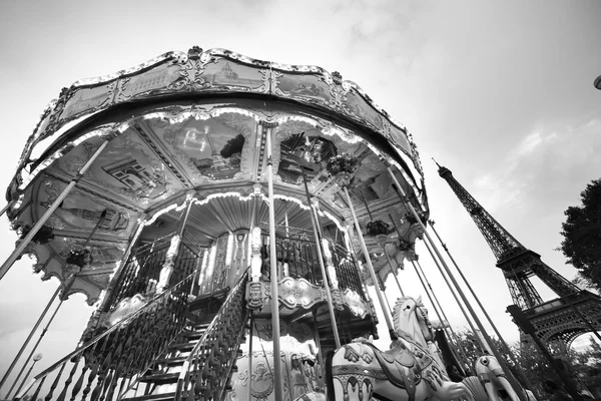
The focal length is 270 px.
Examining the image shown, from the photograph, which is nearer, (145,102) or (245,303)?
(245,303)

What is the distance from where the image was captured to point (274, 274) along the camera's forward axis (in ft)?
13.6

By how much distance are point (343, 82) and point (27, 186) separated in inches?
349

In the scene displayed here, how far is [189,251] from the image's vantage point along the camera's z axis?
351 inches

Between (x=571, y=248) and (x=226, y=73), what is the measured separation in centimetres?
2831

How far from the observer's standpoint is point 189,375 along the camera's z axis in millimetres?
3045

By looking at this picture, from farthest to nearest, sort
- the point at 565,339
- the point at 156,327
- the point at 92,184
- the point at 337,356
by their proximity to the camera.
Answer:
the point at 565,339, the point at 92,184, the point at 156,327, the point at 337,356

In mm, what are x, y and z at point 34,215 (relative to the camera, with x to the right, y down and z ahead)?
(-8233, 450, 8477)

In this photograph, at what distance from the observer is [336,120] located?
724cm

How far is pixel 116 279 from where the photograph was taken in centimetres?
804

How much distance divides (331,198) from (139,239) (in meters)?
7.41

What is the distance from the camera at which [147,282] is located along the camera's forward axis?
26.4 ft

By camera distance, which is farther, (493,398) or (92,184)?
(92,184)

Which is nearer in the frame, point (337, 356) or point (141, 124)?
point (337, 356)

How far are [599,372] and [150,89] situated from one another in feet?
86.8

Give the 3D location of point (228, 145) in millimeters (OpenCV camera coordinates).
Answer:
(-2105, -1604, 8047)

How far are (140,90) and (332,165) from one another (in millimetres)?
5023

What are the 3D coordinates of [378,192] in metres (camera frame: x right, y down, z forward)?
(2.71, -0.26, 9.56)

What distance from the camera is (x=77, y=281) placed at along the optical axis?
11406mm

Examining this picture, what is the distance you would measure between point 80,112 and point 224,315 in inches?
244

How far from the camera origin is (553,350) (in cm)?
2588

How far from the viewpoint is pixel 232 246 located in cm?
933

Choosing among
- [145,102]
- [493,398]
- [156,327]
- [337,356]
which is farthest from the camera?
[145,102]
